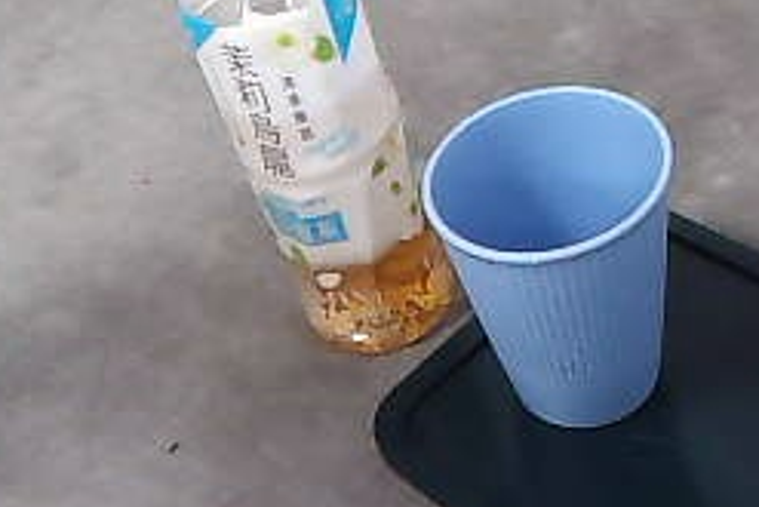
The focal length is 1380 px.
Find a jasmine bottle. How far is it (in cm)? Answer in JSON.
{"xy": [305, 121], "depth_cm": 48.0}
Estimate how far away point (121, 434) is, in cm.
57.8
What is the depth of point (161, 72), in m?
0.745
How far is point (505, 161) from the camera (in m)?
0.489
